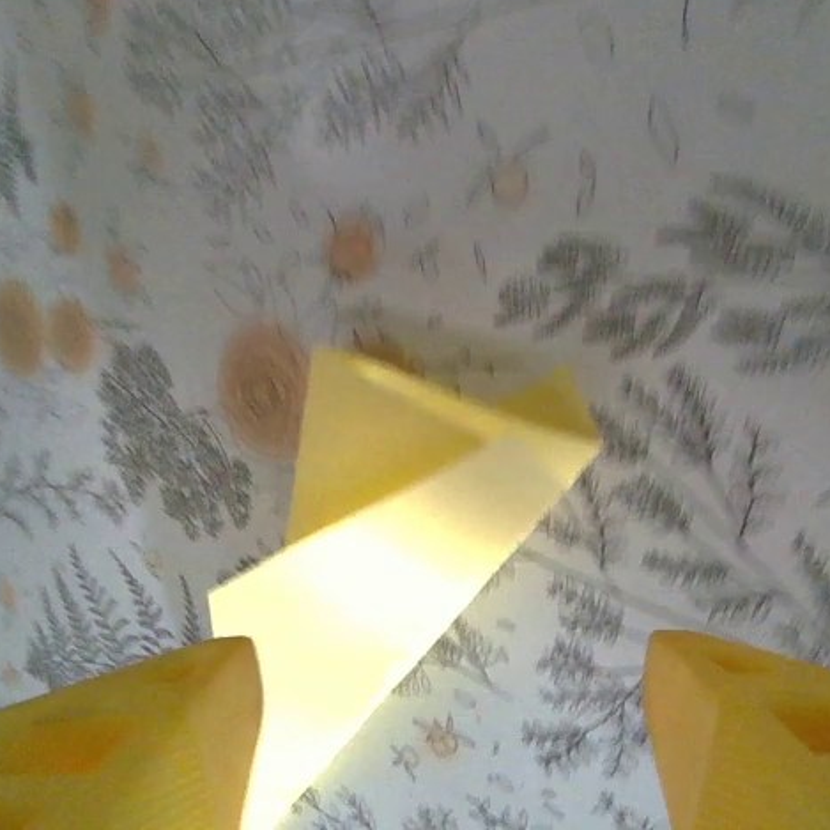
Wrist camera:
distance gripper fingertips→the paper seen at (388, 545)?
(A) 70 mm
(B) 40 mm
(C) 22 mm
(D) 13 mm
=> (A) 70 mm
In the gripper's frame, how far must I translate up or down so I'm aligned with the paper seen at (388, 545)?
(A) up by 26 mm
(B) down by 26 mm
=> (B) down by 26 mm
